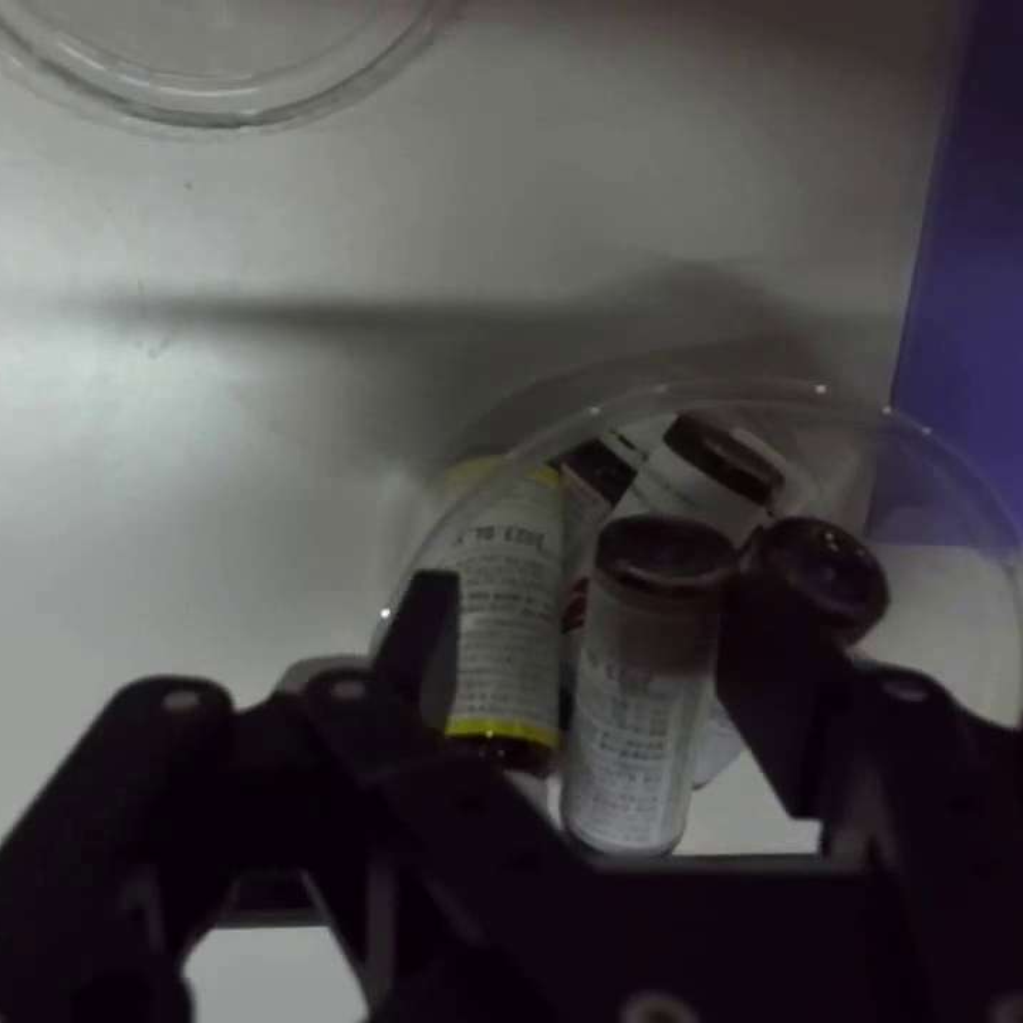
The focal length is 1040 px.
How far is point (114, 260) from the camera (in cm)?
21.9
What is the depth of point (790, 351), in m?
0.234
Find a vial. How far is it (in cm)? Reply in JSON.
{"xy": [661, 573], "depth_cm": 17.4}
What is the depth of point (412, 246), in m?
0.221
